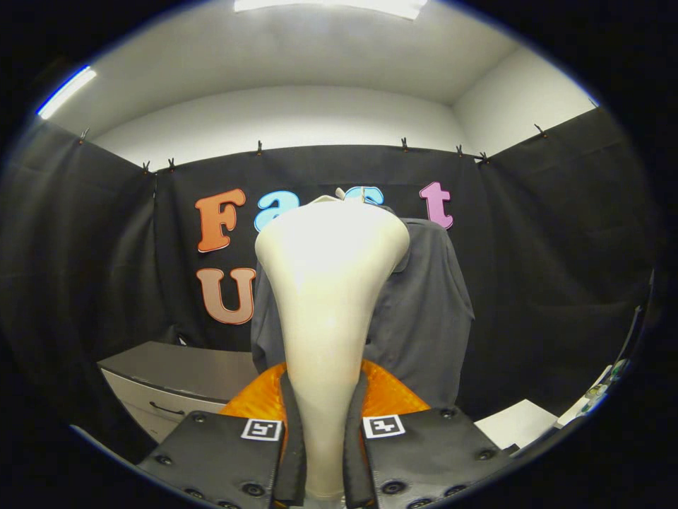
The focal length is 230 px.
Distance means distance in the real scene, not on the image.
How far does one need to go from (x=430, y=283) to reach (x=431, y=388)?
272mm

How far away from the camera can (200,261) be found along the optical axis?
100.8cm

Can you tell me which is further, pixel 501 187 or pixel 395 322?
pixel 501 187

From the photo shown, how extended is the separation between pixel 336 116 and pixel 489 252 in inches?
54.29

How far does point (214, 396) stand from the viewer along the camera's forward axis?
0.362 metres

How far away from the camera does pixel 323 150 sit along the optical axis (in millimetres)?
1123

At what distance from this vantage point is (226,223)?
40.31 inches

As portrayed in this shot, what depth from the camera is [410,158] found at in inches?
45.66

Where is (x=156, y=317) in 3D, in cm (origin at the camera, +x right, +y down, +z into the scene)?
(-94.7, 37.4, 85.2)

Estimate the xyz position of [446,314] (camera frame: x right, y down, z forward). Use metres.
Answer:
(0.231, 0.145, 0.428)

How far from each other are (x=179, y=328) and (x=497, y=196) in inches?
82.33

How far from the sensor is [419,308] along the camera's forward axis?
1.401 feet

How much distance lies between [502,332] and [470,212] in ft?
2.784

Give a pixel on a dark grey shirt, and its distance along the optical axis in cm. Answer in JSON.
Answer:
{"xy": [424, 311], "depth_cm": 42.7}

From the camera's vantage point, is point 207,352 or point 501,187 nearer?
point 207,352

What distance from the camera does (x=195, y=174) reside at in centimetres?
101.3

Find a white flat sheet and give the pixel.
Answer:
(518, 423)

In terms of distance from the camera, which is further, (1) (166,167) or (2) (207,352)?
(1) (166,167)

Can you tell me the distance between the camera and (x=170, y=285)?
95.3 cm
